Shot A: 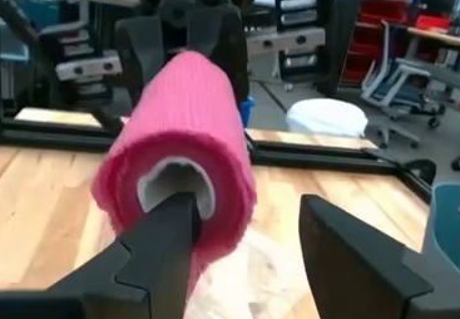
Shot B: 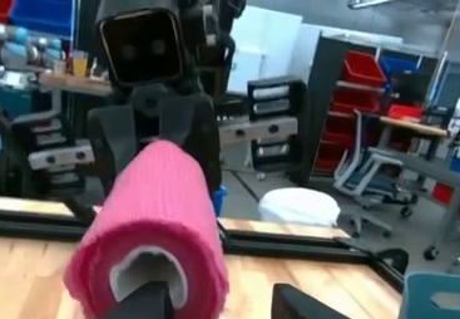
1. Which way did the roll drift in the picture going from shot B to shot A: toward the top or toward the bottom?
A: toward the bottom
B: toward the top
B
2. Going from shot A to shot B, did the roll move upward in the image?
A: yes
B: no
B
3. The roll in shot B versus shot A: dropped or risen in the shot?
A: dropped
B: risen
A
